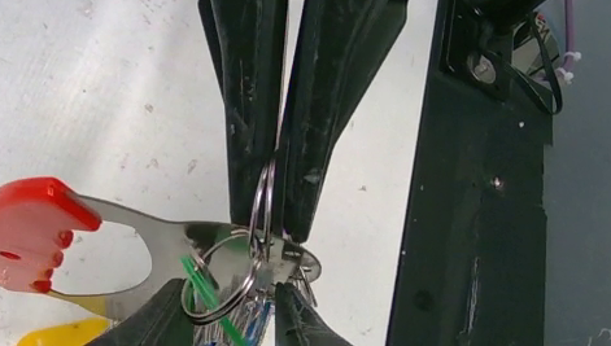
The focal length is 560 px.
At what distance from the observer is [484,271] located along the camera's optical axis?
425 mm

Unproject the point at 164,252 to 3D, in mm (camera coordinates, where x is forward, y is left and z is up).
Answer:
(146, 38, -21)

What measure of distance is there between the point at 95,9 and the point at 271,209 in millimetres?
285

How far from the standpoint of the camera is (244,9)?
0.112 metres

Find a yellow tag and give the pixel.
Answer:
(60,345)

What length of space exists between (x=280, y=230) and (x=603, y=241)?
1.539 feet

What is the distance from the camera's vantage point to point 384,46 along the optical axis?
0.516 feet

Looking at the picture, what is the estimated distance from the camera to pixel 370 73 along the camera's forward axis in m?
0.151

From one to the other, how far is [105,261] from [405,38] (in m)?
0.313

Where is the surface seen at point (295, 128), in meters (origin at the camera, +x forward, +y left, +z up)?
(0.117, 0.002, 0.009)

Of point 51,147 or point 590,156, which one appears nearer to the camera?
point 51,147

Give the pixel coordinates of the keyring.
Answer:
(30, 232)

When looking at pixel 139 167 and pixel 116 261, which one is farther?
pixel 139 167

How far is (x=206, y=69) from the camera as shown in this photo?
0.376 metres

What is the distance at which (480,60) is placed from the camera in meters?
0.514

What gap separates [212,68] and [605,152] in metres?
0.396

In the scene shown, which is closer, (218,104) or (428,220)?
(218,104)

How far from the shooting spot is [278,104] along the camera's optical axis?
0.120 m

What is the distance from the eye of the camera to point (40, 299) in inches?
10.56
